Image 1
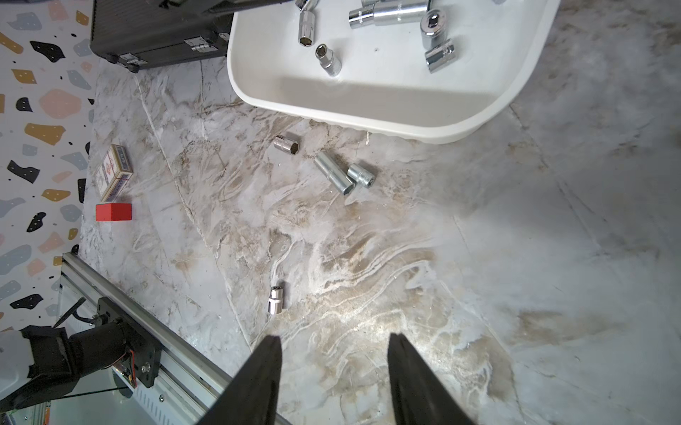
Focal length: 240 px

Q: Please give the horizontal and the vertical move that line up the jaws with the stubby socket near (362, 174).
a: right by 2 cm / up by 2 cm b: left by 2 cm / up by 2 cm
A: a
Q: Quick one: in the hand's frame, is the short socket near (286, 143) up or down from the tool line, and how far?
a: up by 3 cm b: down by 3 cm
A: a
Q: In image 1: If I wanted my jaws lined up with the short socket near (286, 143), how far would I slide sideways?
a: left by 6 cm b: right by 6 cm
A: a
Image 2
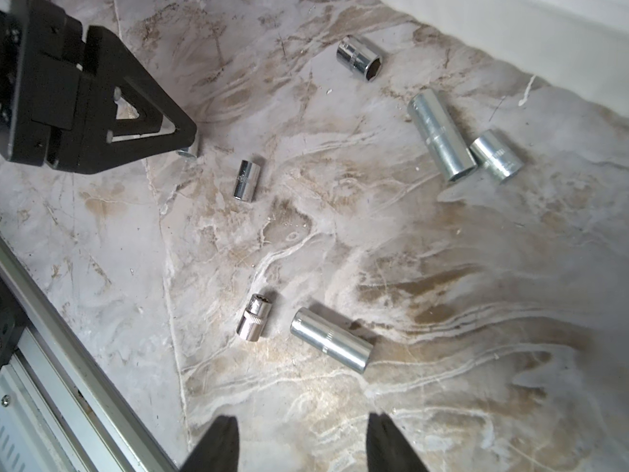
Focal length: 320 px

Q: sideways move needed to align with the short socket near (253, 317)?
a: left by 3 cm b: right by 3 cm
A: a
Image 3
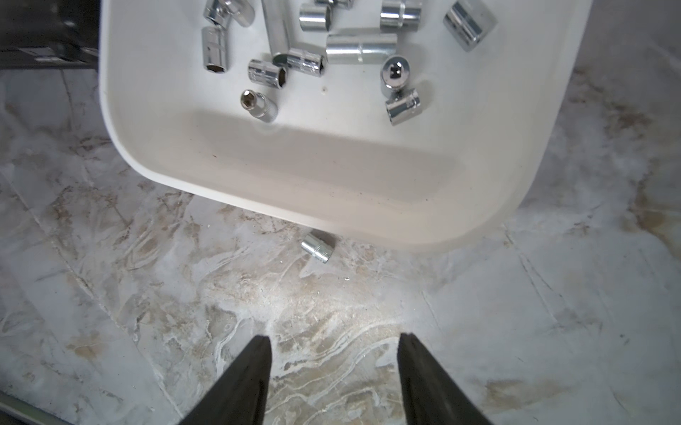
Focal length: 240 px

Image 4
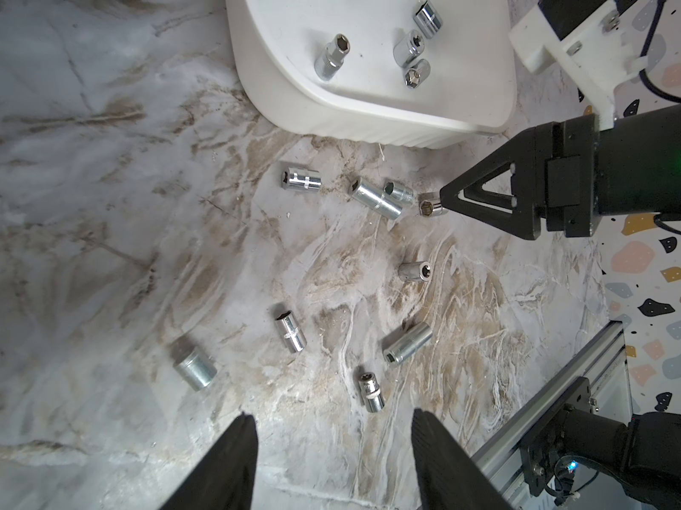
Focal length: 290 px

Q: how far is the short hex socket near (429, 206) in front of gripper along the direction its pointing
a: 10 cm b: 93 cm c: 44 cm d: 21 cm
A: d
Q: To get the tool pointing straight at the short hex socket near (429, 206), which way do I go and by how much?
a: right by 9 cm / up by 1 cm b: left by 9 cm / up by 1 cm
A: a
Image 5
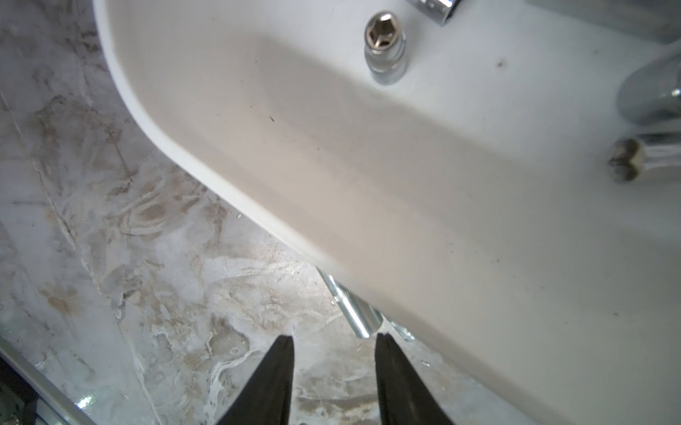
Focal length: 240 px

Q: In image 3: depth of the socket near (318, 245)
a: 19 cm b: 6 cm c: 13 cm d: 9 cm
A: a
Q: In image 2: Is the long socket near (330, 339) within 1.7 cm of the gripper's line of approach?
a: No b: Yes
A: a
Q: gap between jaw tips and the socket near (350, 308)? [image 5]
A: 3 cm
